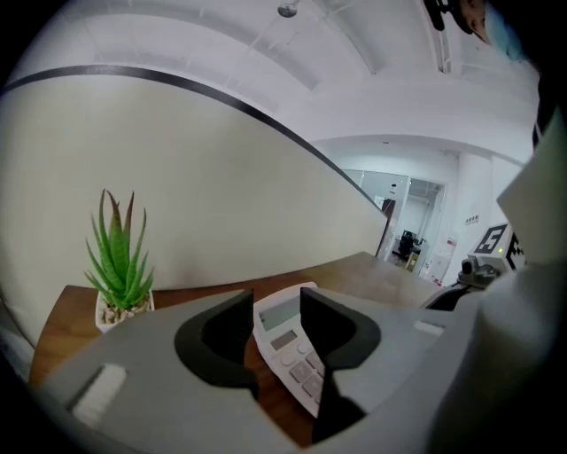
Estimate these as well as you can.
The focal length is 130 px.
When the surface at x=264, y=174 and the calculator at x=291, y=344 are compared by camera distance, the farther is the surface at x=264, y=174.
